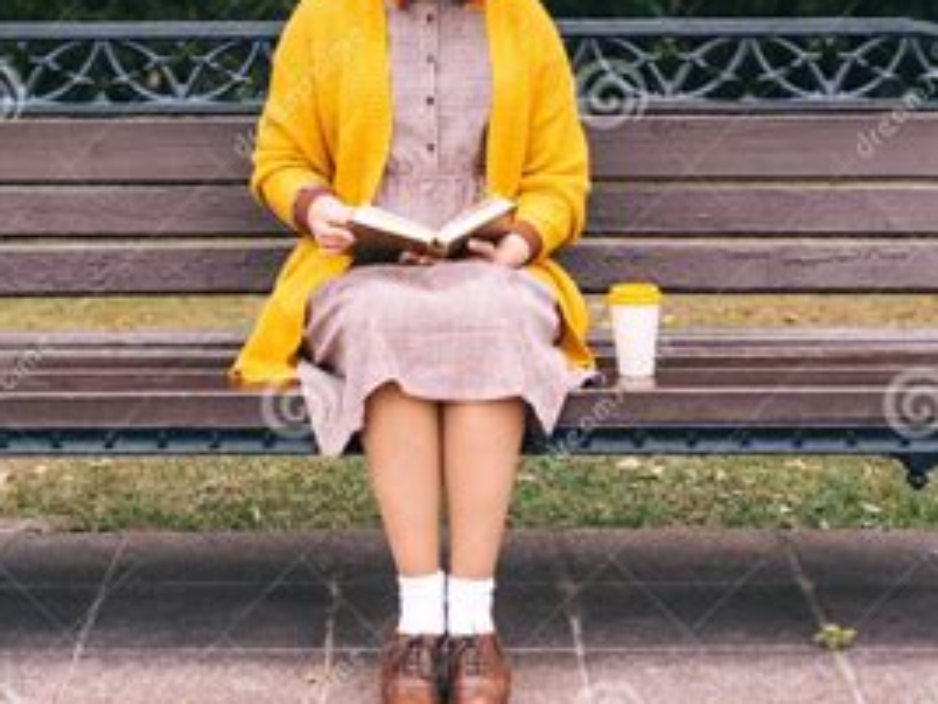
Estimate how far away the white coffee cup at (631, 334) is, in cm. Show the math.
Opposite edges: (634, 282), (634, 385)
Real size ~ 19.7 cm
Apparent size = 385 - 282 = 103 px
Focal length ~ 2540 px
Distance = focal length * real size / apparent size = 2540 * 19.7 / 103 = 485.8 cm
